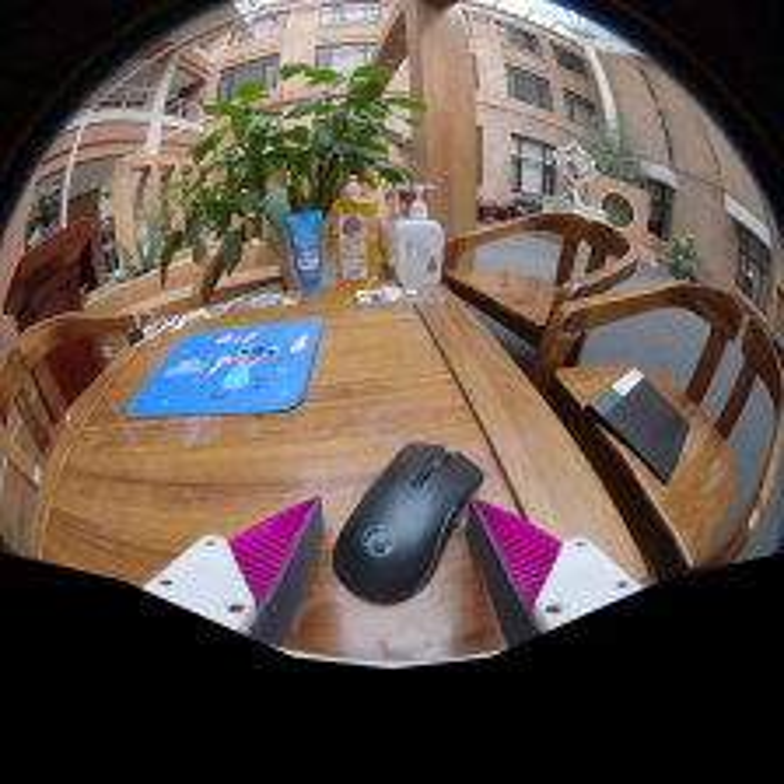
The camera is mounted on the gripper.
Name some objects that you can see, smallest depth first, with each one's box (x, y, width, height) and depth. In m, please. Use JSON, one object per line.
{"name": "black computer mouse", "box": [332, 444, 151, 158], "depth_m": 0.151}
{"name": "blue mouse pad", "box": [126, 318, 196, 98], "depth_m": 0.344}
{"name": "yellow liquid bottle", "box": [329, 175, 53, 119], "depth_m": 0.459}
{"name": "blue squeeze tube", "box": [284, 210, 38, 88], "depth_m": 0.470}
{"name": "white pump bottle", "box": [396, 182, 48, 105], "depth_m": 0.498}
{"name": "wooden chair", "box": [444, 214, 193, 132], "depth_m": 0.914}

